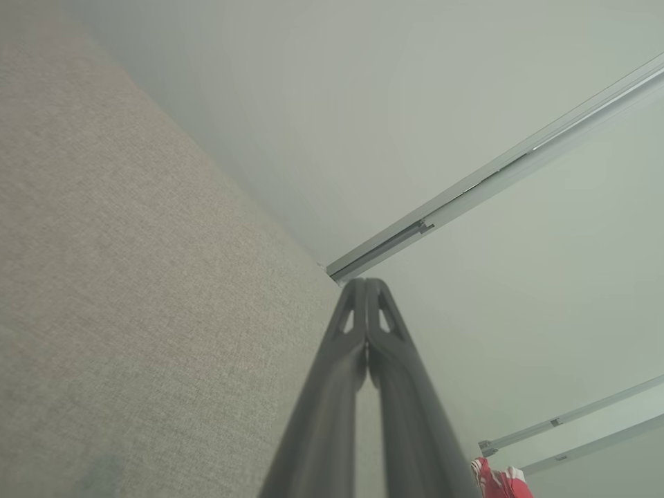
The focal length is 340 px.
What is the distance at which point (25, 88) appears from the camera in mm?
217

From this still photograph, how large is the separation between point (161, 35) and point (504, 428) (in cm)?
147.8

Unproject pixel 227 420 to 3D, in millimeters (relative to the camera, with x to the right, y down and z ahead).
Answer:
(-60, 99, 206)

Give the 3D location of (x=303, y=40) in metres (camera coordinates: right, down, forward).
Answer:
(-0.045, -0.329, 0.539)

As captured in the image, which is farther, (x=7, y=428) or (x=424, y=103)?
(x=424, y=103)

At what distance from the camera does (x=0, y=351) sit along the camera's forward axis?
5.67 inches

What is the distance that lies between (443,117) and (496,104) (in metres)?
0.097

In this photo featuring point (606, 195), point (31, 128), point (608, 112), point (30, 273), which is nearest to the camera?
point (30, 273)

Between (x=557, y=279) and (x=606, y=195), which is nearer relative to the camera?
(x=606, y=195)

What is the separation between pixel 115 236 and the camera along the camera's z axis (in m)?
0.212

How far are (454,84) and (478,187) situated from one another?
0.709 feet

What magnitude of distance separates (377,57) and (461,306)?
24.51 inches

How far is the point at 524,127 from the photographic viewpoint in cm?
60.0

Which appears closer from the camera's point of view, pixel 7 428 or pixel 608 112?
pixel 7 428

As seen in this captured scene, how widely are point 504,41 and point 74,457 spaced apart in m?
0.682

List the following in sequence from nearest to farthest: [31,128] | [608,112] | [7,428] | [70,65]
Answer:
[7,428]
[31,128]
[70,65]
[608,112]

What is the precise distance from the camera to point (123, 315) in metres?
0.191

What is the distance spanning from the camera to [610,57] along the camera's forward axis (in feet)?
1.701

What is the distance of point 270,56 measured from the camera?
55.4 centimetres

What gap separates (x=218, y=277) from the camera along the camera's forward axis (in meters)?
0.262

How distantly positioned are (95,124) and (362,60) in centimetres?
43.1

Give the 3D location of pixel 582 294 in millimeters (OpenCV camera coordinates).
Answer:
(653, 123, 829)

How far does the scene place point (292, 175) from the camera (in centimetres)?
67.6
